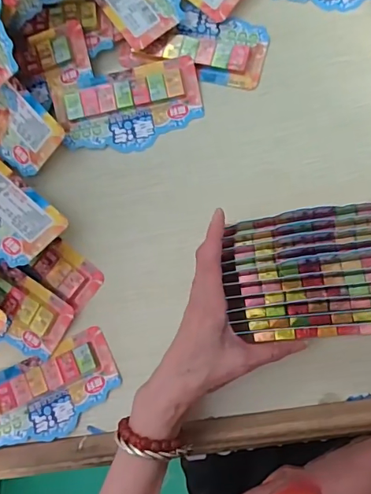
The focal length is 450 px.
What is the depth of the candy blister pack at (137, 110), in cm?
44.3
